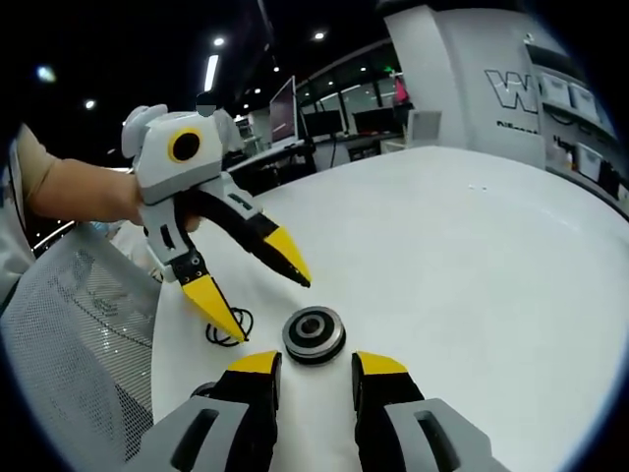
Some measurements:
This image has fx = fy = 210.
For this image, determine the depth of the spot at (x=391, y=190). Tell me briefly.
Roughly 36.9 cm.
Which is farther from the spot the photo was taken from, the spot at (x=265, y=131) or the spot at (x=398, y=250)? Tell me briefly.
Probably the spot at (x=265, y=131).
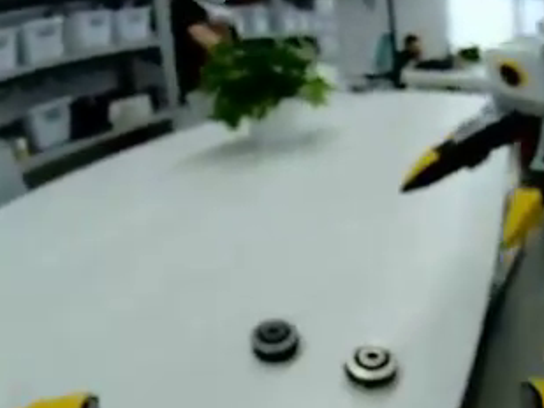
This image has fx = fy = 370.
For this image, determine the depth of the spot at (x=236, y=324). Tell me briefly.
Roughly 34.4 cm.
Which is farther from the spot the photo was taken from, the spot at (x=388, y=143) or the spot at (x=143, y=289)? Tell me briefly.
Probably the spot at (x=388, y=143).
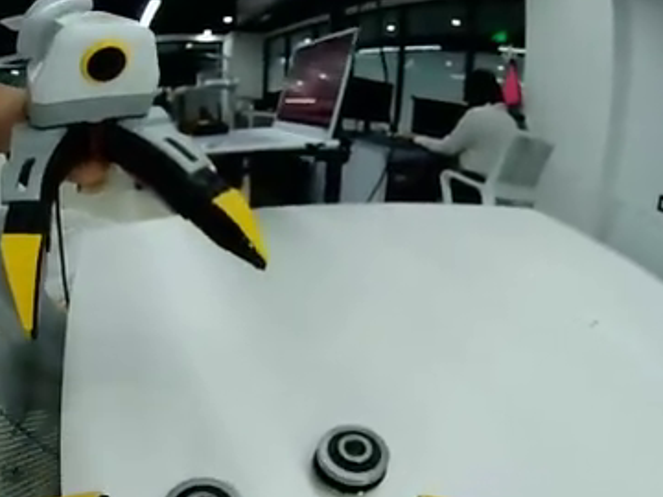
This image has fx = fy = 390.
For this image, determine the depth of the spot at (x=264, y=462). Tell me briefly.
Roughly 19.9 cm.
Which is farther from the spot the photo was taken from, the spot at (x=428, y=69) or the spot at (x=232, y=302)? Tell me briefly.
Probably the spot at (x=428, y=69).
